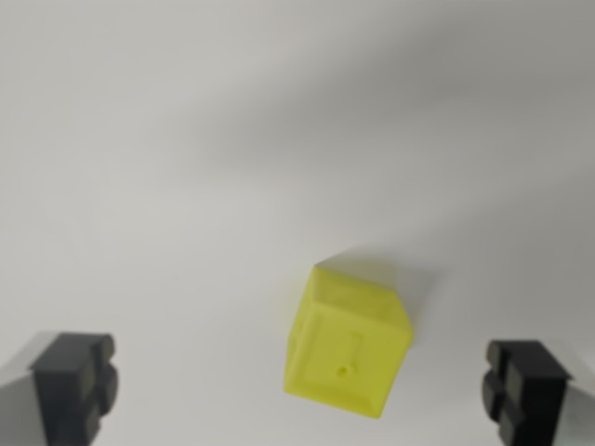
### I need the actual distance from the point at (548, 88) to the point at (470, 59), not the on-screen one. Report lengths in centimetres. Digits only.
4.6

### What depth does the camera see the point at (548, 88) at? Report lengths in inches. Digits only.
10.3

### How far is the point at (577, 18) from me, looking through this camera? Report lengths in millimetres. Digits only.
252

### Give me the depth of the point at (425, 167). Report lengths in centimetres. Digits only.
27.3

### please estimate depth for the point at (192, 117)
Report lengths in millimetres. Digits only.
265

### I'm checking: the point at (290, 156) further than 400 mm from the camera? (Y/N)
N

